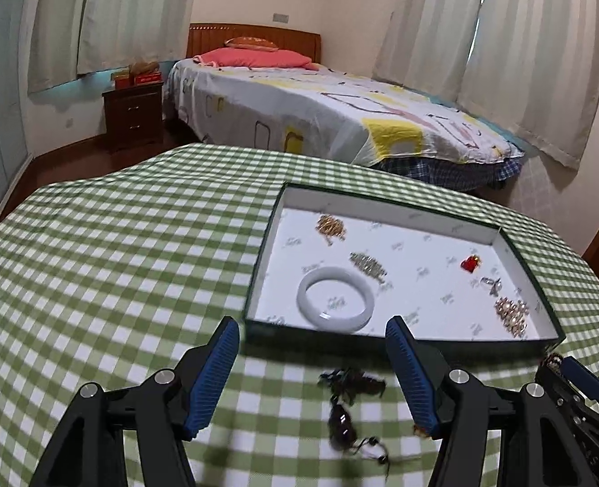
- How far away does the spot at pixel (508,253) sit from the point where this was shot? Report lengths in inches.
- By my estimate, the spot at pixel (508,253) is 12.5 in from the camera.
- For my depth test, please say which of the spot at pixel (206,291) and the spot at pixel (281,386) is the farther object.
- In terms of distance to the camera, between the spot at pixel (206,291) and the spot at pixel (281,386) the larger belongs to the spot at pixel (206,291).
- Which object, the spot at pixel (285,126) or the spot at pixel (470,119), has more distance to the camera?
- Of the pair the spot at pixel (285,126) and the spot at pixel (470,119), the one farther out is the spot at pixel (470,119).
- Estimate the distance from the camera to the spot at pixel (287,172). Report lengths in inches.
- The z-distance from the camera to the spot at pixel (287,172) is 19.2 in.
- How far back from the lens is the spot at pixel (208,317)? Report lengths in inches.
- The distance from the camera to the spot at pixel (208,317) is 8.6 in.
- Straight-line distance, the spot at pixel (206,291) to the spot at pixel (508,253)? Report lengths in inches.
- The spot at pixel (508,253) lies at a distance from the spot at pixel (206,291) of about 15.4 in.
